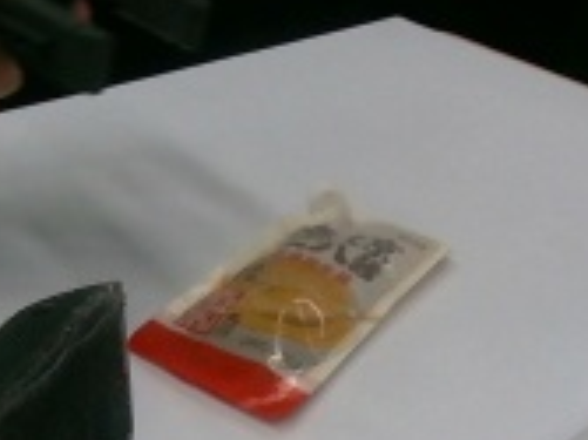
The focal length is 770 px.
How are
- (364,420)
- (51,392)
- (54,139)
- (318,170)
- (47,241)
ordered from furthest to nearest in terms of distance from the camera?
(54,139) → (318,170) → (47,241) → (364,420) → (51,392)

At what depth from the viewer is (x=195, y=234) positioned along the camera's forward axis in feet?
1.456

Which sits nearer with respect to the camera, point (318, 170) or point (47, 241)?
point (47, 241)

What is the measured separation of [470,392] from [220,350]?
11.2cm

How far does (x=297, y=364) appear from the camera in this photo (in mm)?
328

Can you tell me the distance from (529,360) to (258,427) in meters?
0.128

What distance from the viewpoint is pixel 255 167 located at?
1.680ft

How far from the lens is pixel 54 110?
23.43 inches

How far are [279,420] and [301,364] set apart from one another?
2.6 cm

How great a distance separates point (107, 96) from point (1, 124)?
82 mm

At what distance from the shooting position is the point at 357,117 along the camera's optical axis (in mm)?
573

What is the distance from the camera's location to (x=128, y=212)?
0.466m

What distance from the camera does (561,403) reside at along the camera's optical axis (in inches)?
12.49

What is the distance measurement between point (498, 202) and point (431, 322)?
12.8 cm

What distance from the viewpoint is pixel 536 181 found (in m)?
0.487

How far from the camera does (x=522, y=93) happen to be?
0.609 metres

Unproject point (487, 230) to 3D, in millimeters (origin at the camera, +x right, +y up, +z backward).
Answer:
(112, -6, -437)

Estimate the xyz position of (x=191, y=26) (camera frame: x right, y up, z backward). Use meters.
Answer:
(-0.044, 0.084, -0.349)

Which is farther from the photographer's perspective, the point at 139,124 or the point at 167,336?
the point at 139,124

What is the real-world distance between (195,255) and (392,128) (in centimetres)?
20.0

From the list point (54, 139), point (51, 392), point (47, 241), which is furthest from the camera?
point (54, 139)

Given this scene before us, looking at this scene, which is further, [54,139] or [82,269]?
[54,139]

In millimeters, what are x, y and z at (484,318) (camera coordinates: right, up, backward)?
(94, -49, -368)
